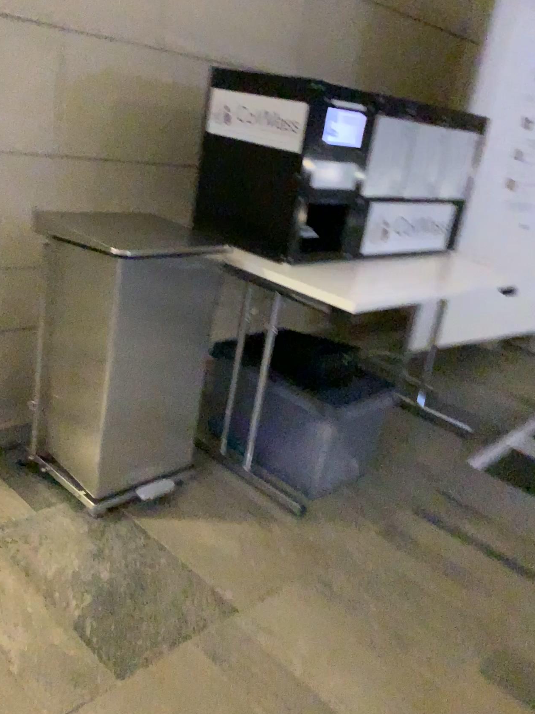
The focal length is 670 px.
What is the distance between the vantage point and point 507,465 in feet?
8.62

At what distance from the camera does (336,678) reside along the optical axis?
150cm

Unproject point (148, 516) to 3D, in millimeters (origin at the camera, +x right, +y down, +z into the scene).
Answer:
(-344, 458, 1950)

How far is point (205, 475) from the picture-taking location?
224 centimetres

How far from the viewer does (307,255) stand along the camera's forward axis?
2051 mm

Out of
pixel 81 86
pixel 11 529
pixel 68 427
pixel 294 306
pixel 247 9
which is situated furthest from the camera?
pixel 294 306

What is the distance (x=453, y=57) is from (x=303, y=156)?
2189 mm

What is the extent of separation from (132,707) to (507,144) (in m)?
2.72

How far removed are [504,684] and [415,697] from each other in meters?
0.24

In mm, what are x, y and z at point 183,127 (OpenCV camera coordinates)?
(-321, -873, 2538)

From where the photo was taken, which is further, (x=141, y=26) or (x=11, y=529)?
(x=141, y=26)

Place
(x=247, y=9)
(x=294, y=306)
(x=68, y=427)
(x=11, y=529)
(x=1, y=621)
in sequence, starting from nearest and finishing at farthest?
(x=1, y=621), (x=11, y=529), (x=68, y=427), (x=247, y=9), (x=294, y=306)

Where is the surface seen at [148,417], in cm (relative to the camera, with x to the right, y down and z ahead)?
(-33, 17, 188)

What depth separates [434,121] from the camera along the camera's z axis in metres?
2.20

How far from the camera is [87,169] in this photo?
2302 millimetres

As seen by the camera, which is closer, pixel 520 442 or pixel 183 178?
pixel 183 178

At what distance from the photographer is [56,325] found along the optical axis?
2.01m

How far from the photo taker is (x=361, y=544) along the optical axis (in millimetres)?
2006

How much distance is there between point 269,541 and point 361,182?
1.09 meters

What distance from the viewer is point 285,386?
2.22m

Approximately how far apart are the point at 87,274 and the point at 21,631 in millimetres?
854

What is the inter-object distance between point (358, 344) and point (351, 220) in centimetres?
177
